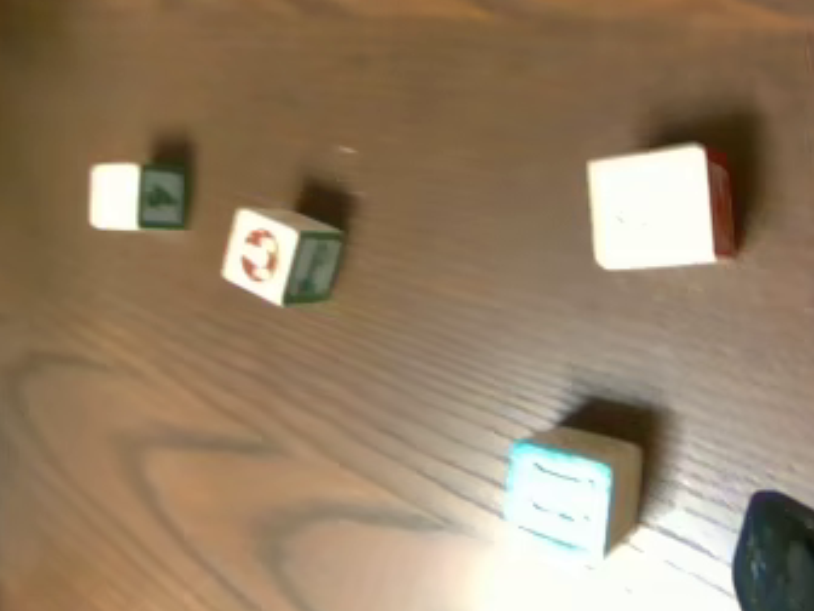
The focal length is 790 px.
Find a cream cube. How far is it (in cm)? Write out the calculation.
Pixel: (136, 190)
Edges: (90, 196), (187, 196)
Span in pixels = 187 - 90 = 97 px
Actual span: about 4.3 cm
Distance = focal length * actual span / span in pixels = 790 * 4.3 / 97 = 35.0 cm
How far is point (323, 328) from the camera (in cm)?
31.7
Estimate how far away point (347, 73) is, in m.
0.309
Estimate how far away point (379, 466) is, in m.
0.302
